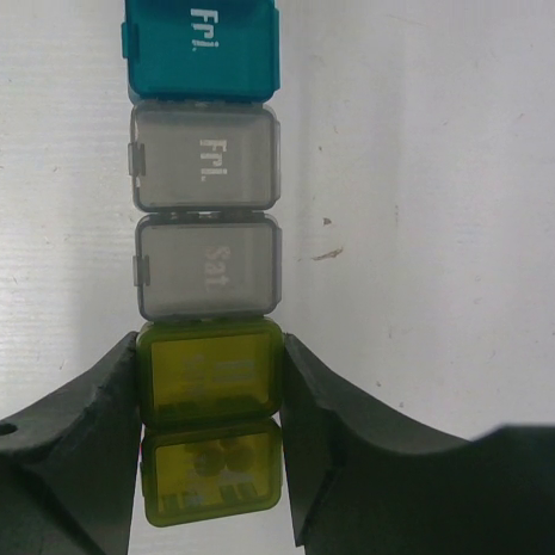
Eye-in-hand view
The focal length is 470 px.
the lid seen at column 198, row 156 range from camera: 4.7in
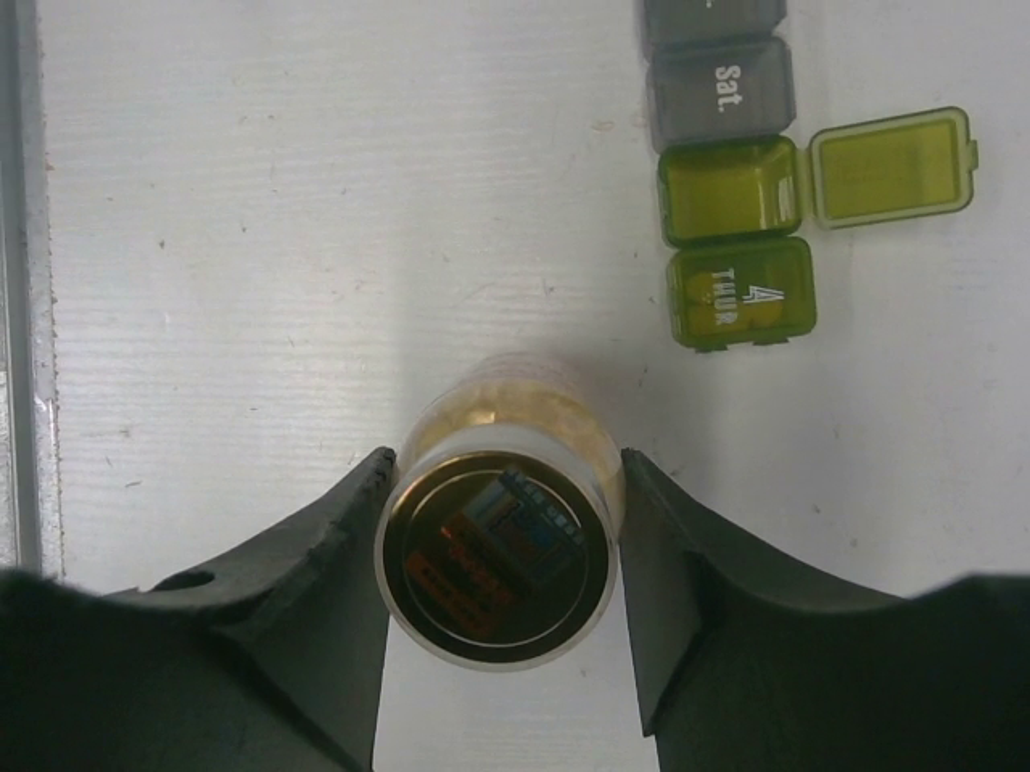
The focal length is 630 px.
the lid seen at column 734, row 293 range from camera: 7.0in
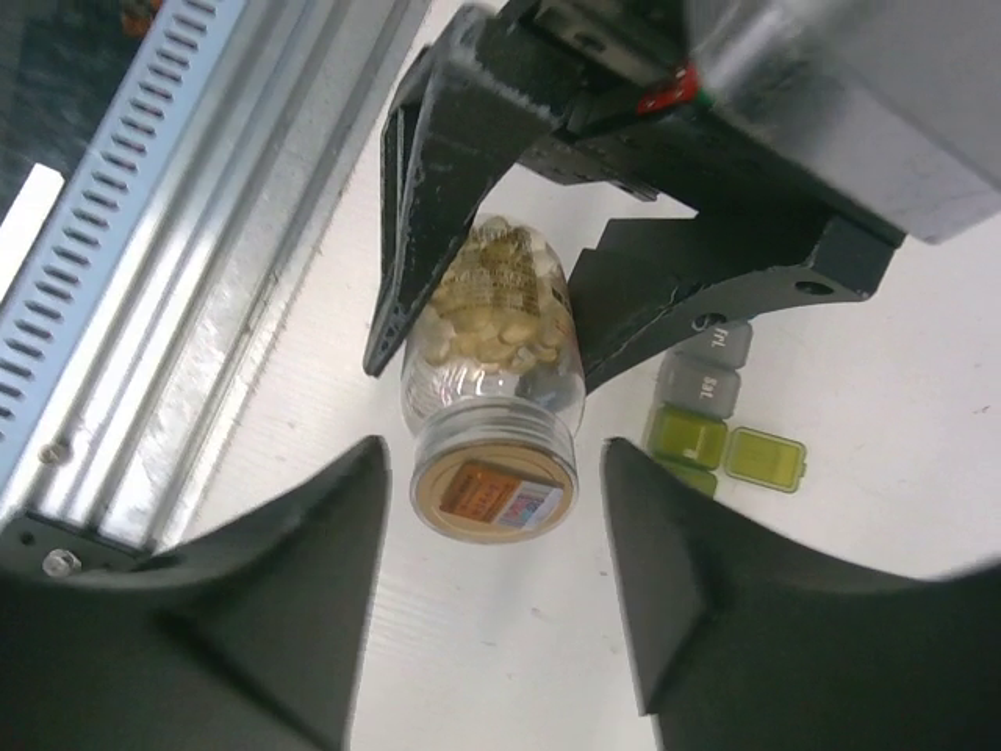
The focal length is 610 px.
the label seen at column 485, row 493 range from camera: 5.5in
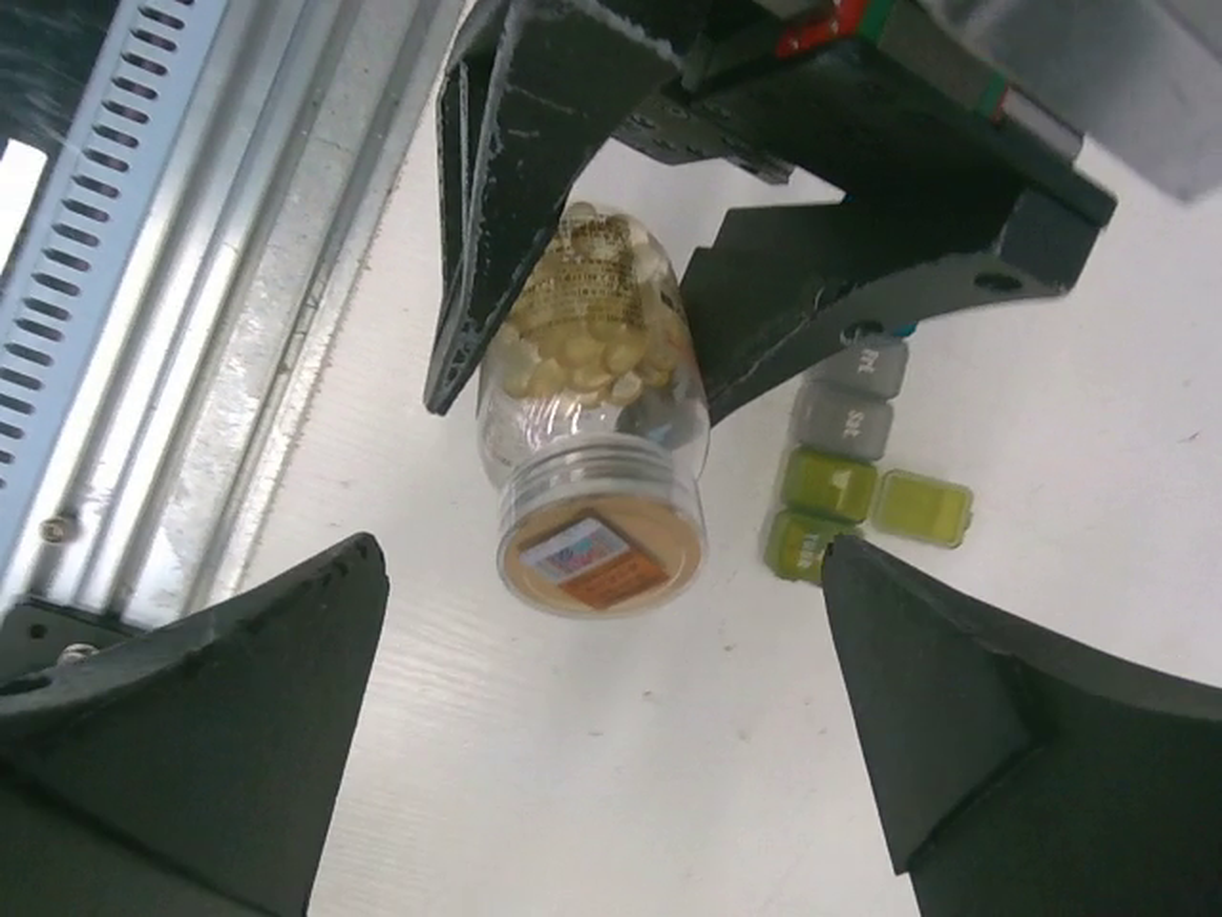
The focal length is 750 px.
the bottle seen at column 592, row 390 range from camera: 5.6in
